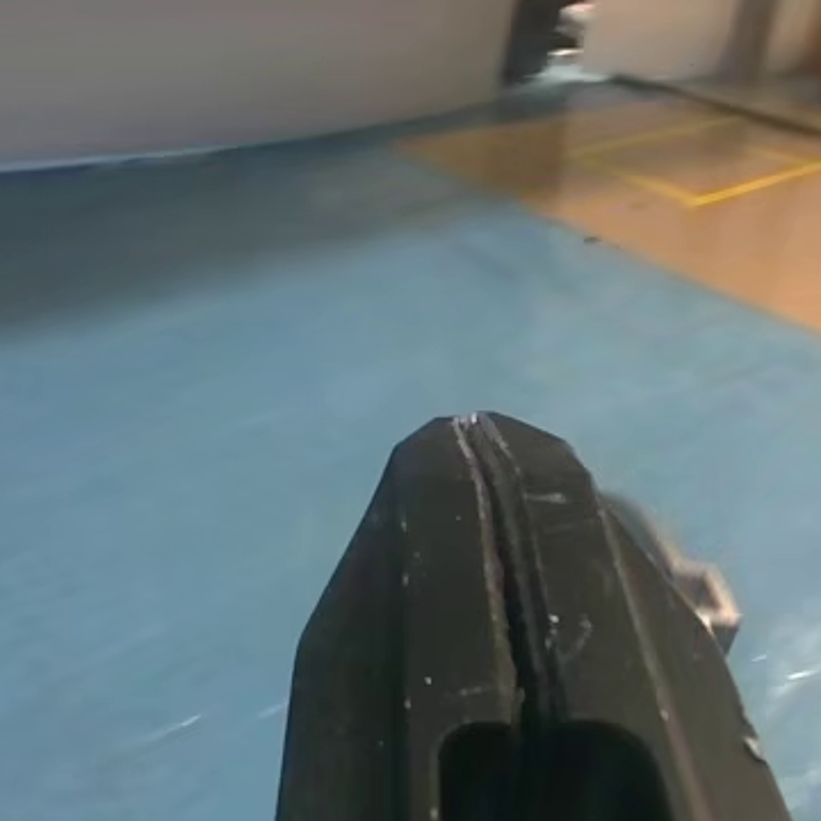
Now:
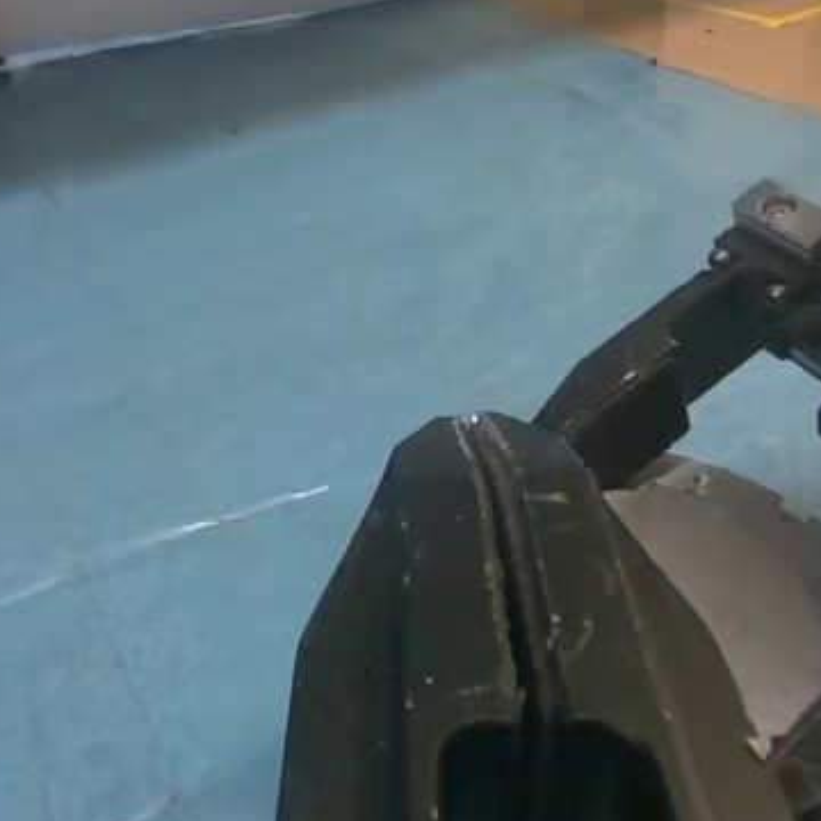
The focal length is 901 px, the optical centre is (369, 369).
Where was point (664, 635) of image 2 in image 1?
on the gripper
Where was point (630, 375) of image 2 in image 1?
moved
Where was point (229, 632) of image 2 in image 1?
out of view
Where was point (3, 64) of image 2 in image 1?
out of view
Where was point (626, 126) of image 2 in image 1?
[575, 315]
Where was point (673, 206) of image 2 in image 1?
[645, 422]
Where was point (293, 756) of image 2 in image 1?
on the gripper
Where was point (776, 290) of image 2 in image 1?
moved
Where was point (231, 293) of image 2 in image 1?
[162, 523]
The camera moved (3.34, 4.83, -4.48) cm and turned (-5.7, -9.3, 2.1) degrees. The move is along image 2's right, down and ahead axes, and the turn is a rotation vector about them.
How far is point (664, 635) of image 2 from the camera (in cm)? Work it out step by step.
Match in image 1: it moves with the camera, so can't triangulate
Depth by eye ≈ 6.7 cm
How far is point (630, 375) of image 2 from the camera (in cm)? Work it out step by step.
Match in image 1: it moved, so can't triangulate
Depth by eye ≈ 15.7 cm
